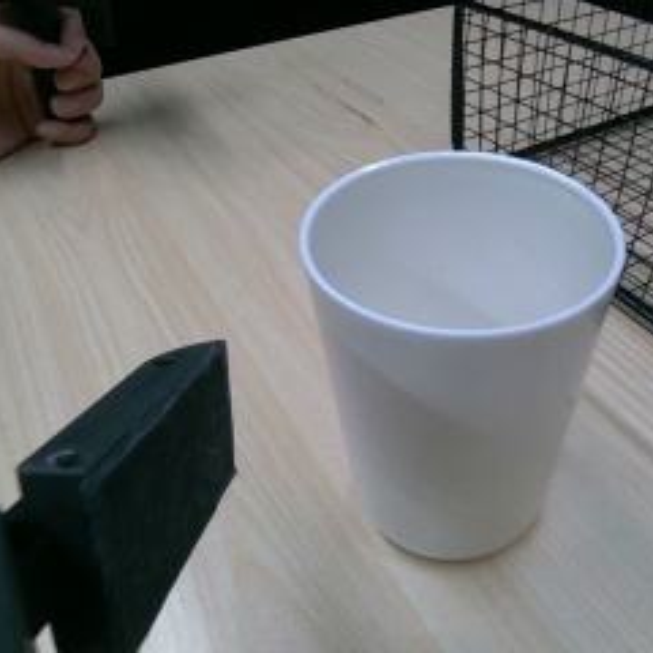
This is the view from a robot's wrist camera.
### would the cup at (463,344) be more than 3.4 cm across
Yes

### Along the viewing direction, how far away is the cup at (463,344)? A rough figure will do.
Estimated at 11 cm.

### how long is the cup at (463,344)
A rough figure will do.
I'd guess 11 cm.

